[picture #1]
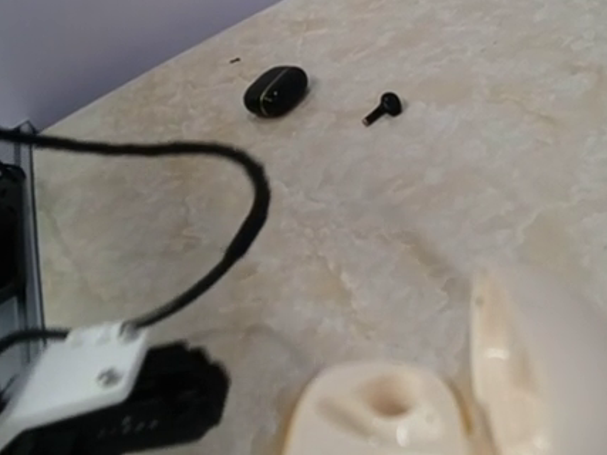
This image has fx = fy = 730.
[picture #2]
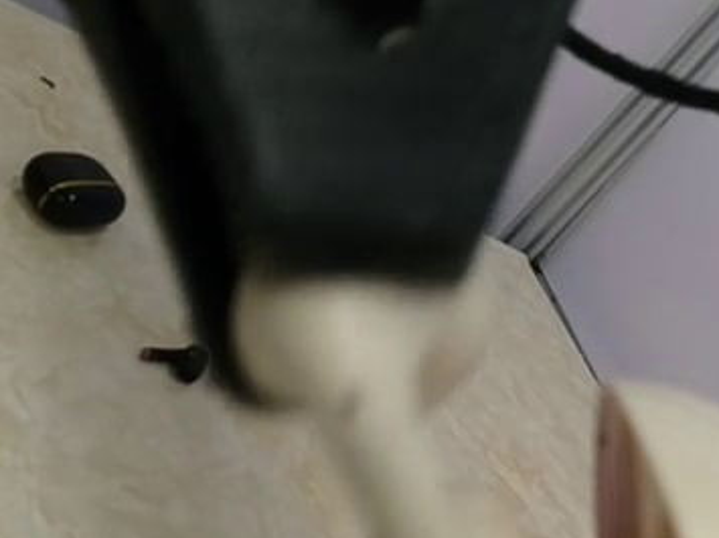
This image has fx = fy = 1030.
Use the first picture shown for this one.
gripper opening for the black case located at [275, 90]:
5.4 cm
